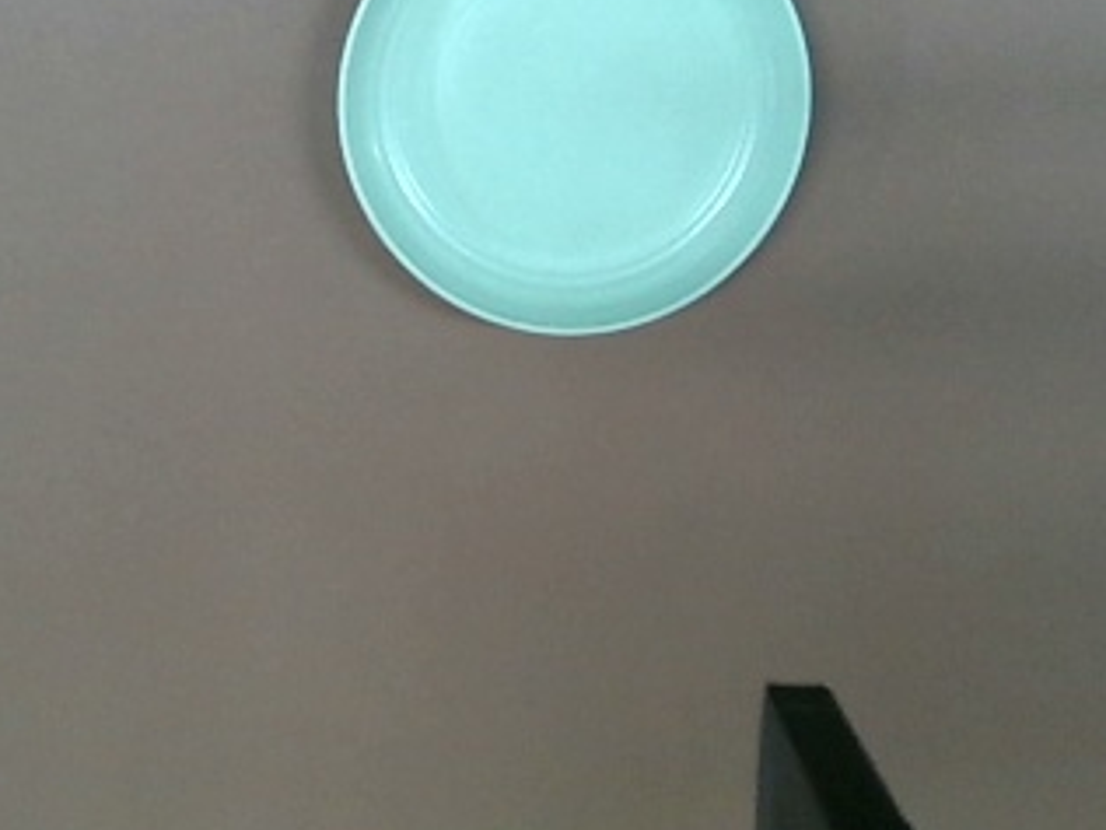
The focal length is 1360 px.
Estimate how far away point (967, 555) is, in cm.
64.6
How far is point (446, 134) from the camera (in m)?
0.596
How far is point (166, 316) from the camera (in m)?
0.618
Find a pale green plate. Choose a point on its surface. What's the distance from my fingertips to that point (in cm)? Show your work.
Where the fingertips would meet: pixel (363, 752), depth ≈ 16.4 cm
Pale green plate: pixel (572, 99), depth ≈ 59.2 cm
Forward = object depth - fingertip depth = 59.2 - 16.4 = 42.8 cm
Right of the fingertips ≈ 6.4 cm
Down from the fingertips ≈ -12.3 cm
Total distance = √(forward² + right² + down²) = √(42.8² + 6.4² + (-12.3)²) = 45.0 cm
